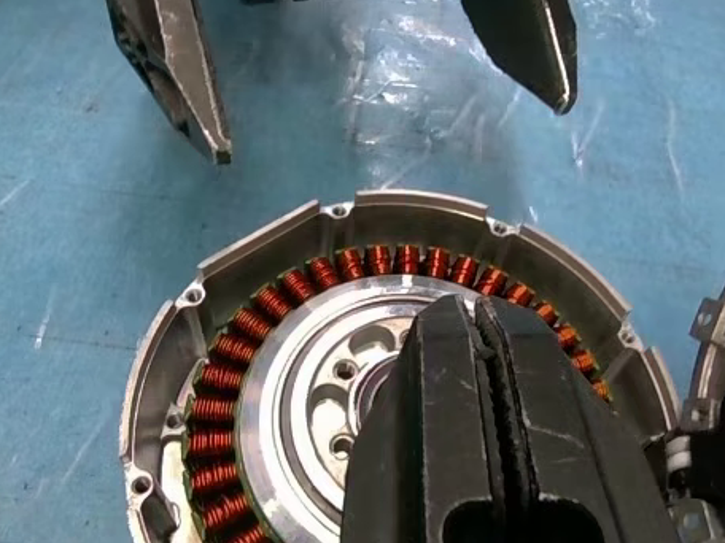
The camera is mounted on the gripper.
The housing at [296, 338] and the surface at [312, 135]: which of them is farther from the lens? the surface at [312, 135]
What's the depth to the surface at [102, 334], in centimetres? 14.9 centimetres
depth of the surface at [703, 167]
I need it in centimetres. 21.1 centimetres
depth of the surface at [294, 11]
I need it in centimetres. 23.7 centimetres
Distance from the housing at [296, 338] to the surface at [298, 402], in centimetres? 1.3 centimetres
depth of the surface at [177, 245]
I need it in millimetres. 166 millimetres
